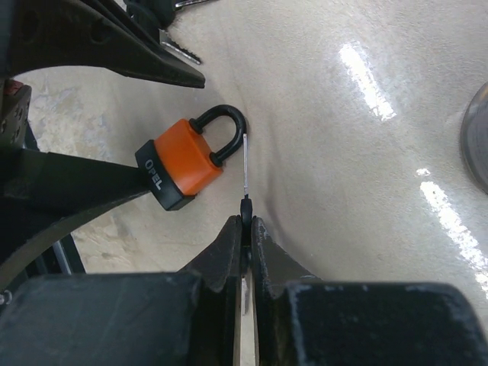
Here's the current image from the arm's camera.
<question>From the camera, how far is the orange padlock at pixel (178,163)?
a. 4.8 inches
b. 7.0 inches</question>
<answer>b. 7.0 inches</answer>
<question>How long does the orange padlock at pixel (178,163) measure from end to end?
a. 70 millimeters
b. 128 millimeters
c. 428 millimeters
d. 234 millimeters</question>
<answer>a. 70 millimeters</answer>
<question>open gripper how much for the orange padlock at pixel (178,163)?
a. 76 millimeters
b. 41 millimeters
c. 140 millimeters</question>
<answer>b. 41 millimeters</answer>
